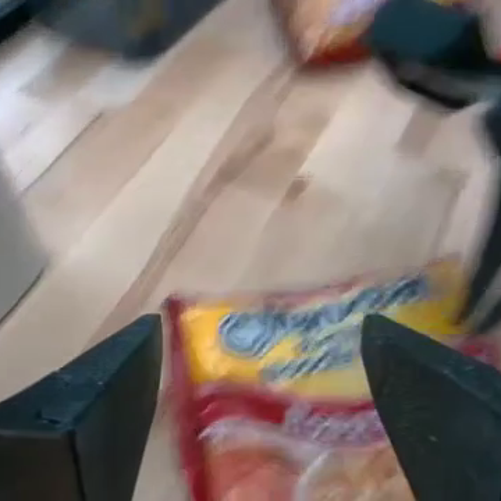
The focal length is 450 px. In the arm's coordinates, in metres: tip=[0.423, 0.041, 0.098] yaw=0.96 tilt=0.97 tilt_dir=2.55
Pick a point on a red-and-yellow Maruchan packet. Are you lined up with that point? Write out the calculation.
Red-and-yellow Maruchan packet: pixel (281, 436)
Spot straight below the gripper: (256, 420)
Error right in the image ≈ 0.009 m
Error up in the image ≈ -0.006 m
Image right, in the arm's axes = (cos(yaw), sin(yaw)) = (cos(0.96), sin(0.96)) = (0.574, 0.819)
Image up, in the arm's axes = (-sin(yaw), cos(yaw)) = (-0.819, 0.574)
Move = error right · image right + error up · image up = 0.009 · (0.574, 0.819) + (-0.006) · (-0.819, 0.574) = (0.010, 0.004) m
Target = tip + move = (0.423, 0.041) + (0.010, 0.004) = (0.433, 0.045) m
Length of the move = √(0.010² + 0.004²) = 0.011 m
Lined up (within 0.02 m)? 0.011 < 0.02, so yes
